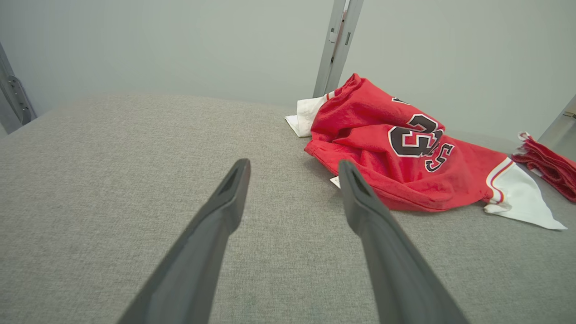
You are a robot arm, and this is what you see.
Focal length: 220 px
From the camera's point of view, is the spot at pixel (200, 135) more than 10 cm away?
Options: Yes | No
Yes
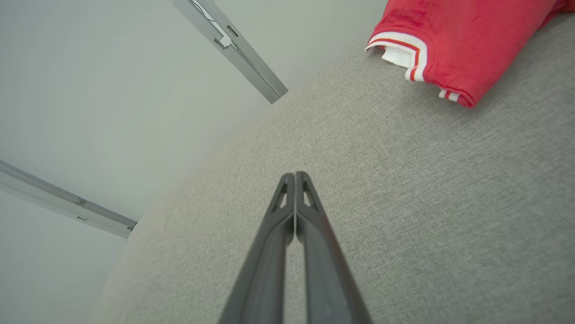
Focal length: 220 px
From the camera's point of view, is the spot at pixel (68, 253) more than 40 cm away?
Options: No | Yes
Yes
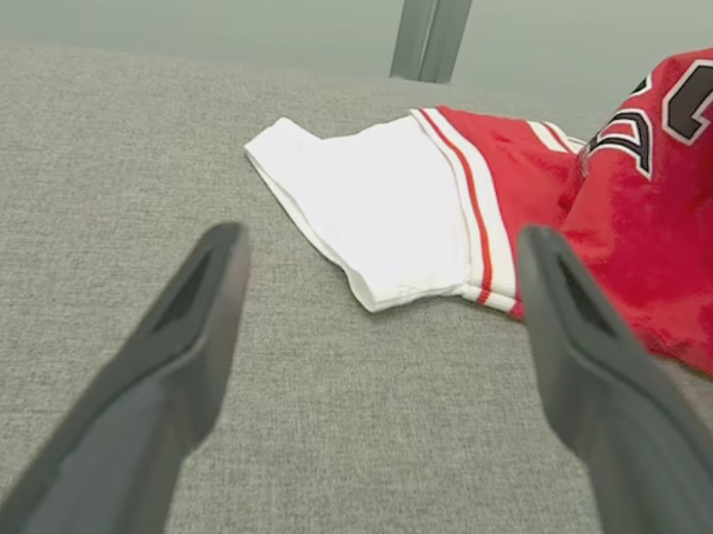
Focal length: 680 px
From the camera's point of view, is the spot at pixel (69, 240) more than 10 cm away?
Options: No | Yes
Yes
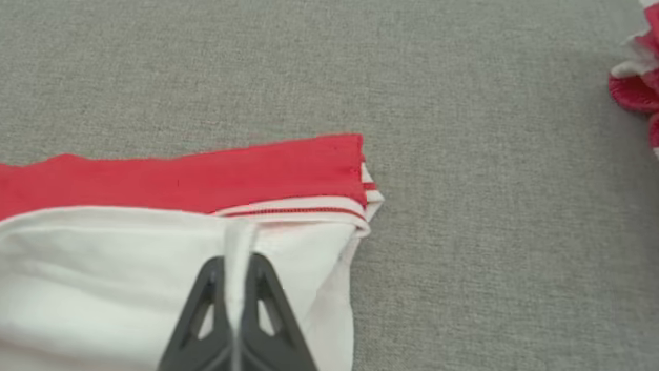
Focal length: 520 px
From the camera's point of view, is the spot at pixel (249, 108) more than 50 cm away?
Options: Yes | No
No
